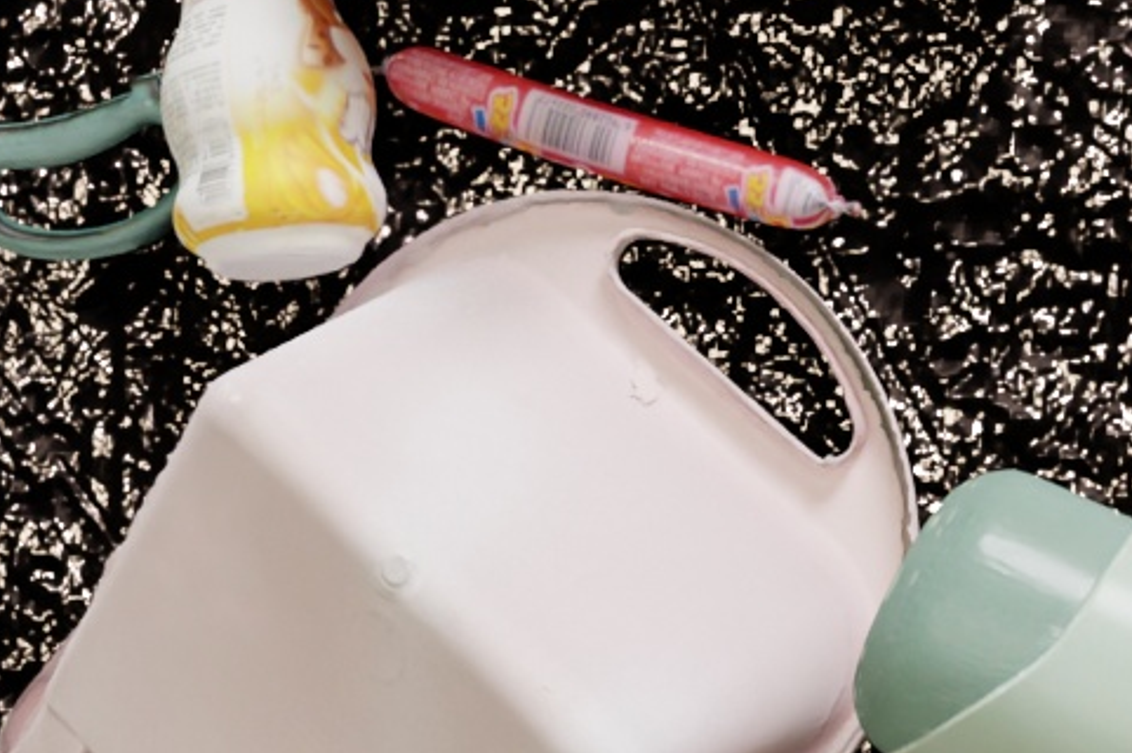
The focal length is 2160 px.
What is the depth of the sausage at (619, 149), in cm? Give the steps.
Opposite edges: (383, 69), (849, 213)
Actual span ≈ 13.9 cm
Span in pixels = √((849 - 383)² + (213 - 69)²) = 488 px
Distance = focal length · actual span / span in pixels = 2160 · 13.9 / 488 = 61.5 cm
